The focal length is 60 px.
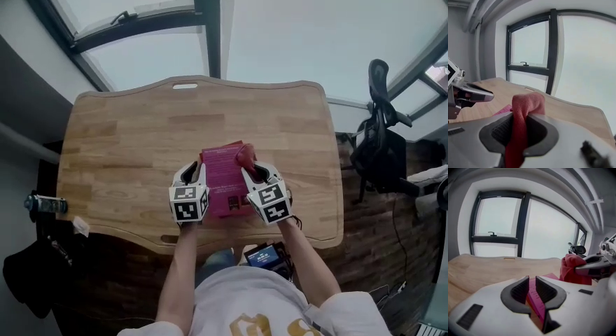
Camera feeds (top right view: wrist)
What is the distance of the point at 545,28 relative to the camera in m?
0.707

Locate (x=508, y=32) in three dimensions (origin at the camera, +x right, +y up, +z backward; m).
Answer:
(-0.450, 1.082, -0.948)

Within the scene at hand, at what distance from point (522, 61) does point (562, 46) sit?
70.9 centimetres

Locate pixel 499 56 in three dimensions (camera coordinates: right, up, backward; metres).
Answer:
(-0.609, 0.547, -0.986)

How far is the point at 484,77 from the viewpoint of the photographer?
1.314 meters

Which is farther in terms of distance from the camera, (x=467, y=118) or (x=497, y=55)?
(x=497, y=55)

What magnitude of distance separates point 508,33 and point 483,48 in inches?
31.64

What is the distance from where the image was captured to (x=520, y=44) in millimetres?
994

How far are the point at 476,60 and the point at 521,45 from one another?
1144 mm

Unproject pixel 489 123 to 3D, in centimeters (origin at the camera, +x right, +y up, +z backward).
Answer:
(-4.9, -4.9, -5.5)

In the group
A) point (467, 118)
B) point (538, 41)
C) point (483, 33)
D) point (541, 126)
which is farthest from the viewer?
point (483, 33)

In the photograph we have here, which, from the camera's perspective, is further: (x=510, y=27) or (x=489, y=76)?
(x=489, y=76)

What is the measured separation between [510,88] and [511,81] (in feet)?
2.657

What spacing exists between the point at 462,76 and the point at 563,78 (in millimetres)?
956

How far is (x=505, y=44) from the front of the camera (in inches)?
40.34

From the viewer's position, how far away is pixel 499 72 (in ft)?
3.569

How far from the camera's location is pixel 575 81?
0.744 metres

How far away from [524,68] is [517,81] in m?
0.366

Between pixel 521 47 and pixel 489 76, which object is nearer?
pixel 521 47

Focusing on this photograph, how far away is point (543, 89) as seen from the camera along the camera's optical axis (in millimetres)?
987

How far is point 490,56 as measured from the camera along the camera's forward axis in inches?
38.74

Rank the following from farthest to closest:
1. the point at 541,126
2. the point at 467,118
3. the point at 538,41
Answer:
the point at 538,41 > the point at 467,118 > the point at 541,126

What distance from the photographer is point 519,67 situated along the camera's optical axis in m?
1.075
